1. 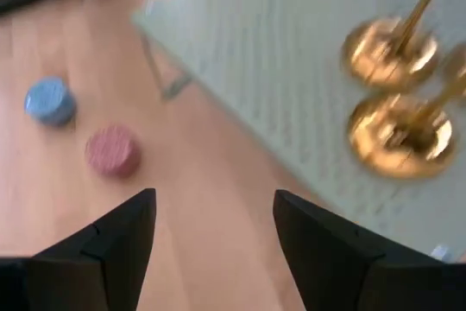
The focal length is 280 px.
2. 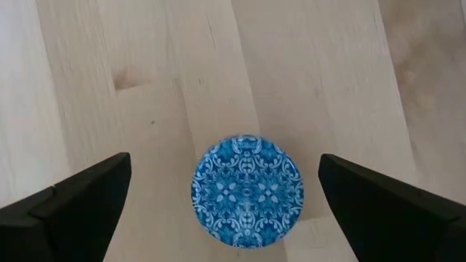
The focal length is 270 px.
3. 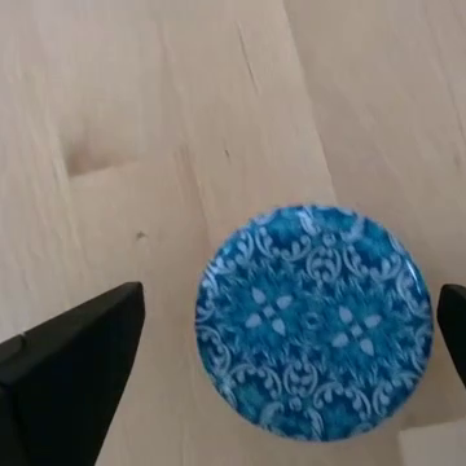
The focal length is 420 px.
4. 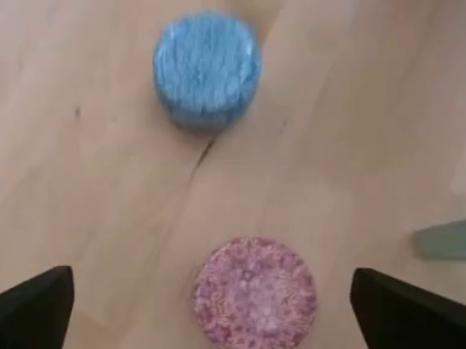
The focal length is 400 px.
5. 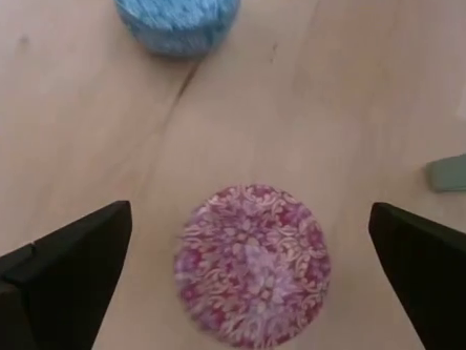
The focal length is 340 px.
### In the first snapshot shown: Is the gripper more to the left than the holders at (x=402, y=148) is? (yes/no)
yes

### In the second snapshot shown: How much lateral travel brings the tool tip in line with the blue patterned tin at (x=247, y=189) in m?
right: 0.013 meters

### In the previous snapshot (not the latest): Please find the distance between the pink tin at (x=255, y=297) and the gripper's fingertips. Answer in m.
around 0.095 meters

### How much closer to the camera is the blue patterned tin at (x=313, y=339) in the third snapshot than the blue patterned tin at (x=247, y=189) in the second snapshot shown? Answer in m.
0.042 meters

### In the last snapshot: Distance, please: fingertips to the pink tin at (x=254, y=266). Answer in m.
around 0.030 meters

